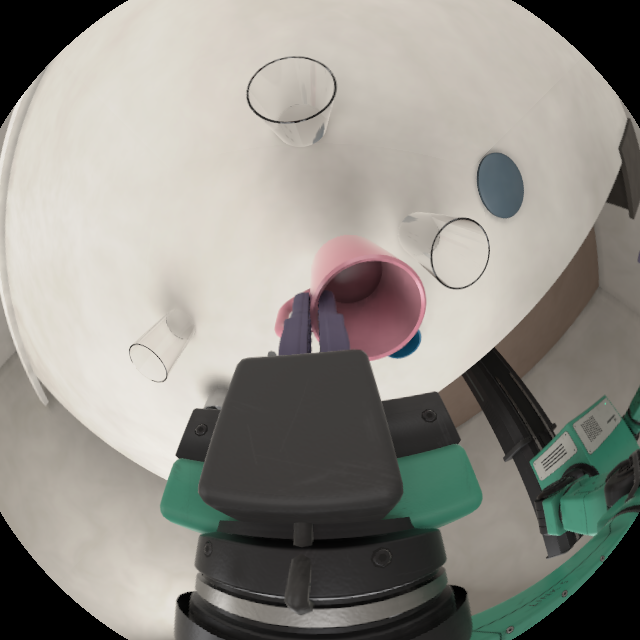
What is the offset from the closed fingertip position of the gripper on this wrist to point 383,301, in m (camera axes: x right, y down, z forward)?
(0.065, -0.004, 0.043)

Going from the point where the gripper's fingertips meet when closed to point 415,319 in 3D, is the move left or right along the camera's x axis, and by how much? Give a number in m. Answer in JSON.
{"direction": "right", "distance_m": 0.074}

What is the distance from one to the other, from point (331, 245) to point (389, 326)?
0.08m

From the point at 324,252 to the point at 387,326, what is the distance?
0.08 m

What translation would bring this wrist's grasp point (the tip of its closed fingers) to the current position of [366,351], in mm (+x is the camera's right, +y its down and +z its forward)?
(40, 38, 4)

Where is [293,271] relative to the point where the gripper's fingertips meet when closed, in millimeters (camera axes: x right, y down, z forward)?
(-32, -53, 134)

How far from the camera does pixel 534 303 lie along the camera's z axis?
320 mm

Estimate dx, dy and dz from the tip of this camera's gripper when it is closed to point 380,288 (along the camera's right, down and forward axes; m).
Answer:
(0.067, -0.019, 0.058)

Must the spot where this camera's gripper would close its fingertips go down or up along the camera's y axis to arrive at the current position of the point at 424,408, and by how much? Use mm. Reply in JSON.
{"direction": "down", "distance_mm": 39}

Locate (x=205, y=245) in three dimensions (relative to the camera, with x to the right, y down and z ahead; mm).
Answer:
(-162, -106, 279)

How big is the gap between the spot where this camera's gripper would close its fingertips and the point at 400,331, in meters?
0.07

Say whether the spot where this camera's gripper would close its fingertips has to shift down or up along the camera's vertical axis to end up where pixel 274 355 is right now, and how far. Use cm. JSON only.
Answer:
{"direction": "down", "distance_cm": 2.2}

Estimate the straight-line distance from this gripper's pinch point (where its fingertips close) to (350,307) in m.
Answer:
0.07

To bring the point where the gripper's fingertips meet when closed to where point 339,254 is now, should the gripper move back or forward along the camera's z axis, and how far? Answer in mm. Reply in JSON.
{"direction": "back", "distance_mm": 20}

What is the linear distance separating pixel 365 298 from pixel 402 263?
0.11 meters

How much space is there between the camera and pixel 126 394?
0.47 meters

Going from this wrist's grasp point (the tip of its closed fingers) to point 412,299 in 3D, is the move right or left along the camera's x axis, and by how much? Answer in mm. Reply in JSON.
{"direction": "right", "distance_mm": 74}

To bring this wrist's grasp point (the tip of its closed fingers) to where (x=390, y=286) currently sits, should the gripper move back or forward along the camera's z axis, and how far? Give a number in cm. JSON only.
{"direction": "forward", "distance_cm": 3.6}

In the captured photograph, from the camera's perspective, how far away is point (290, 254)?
0.29 meters

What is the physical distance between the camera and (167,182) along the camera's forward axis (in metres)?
0.23
